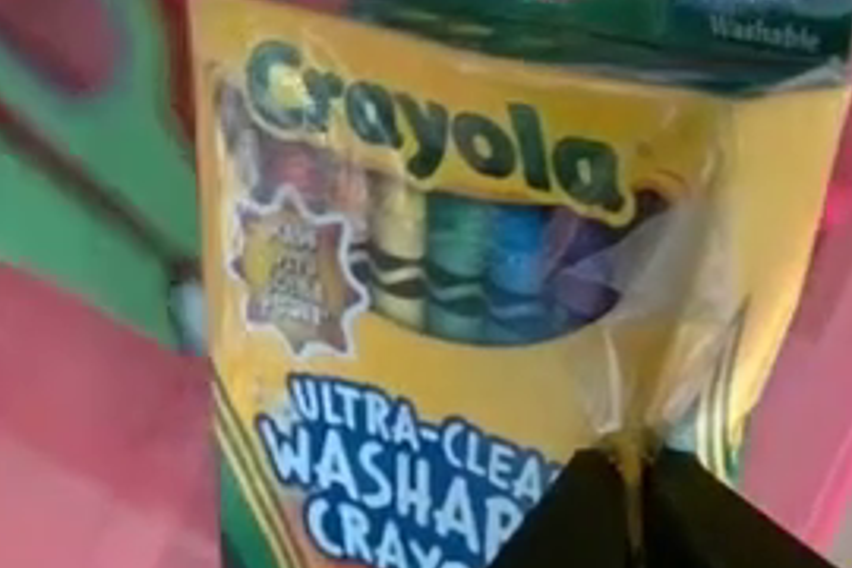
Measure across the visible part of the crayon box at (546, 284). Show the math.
Actual span ≈ 6.6 cm
Edges: (207, 263), (793, 301)
Apparent span = √((793 - 207)² + (301 - 263)²) = 587 px
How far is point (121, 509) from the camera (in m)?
0.17
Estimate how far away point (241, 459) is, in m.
0.12
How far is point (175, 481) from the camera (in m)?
0.17
